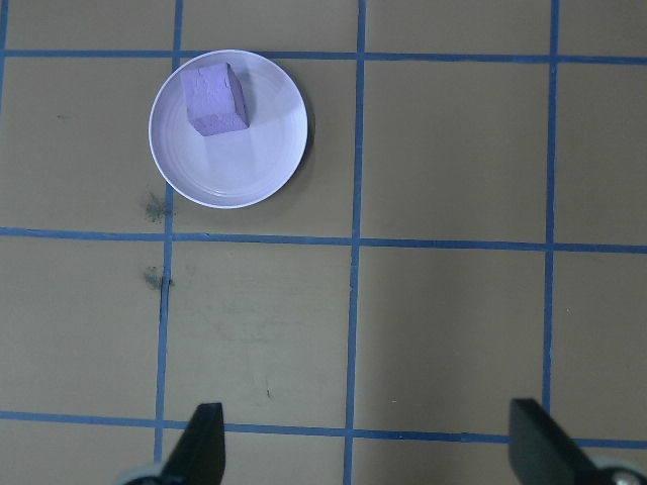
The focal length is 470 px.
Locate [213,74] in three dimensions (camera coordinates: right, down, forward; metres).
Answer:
(-0.134, -0.192, 0.542)

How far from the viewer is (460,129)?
591 millimetres

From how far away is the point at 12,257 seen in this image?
1.997 ft

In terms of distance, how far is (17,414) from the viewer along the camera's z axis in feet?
1.966

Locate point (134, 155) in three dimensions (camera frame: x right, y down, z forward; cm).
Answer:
(-25.2, -11.0, 60.7)

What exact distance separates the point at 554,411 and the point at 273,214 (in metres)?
0.424

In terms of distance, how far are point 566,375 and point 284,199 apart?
16.20 inches

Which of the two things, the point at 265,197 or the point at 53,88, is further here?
the point at 53,88

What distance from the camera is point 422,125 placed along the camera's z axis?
0.593 m

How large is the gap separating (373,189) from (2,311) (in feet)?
1.664

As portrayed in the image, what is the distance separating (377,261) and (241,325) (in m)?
0.191

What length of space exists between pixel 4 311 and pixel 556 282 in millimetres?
706

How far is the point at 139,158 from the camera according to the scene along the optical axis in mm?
607

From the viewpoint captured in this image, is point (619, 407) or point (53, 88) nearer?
point (619, 407)

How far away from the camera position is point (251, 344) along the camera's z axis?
591mm

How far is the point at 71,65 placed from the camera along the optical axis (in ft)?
2.021

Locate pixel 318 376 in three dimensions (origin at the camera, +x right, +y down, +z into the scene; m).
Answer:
(-0.013, 0.171, 0.585)

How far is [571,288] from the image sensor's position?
576 millimetres

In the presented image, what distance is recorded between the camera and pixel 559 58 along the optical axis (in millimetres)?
590

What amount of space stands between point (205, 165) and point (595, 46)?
51.7 centimetres
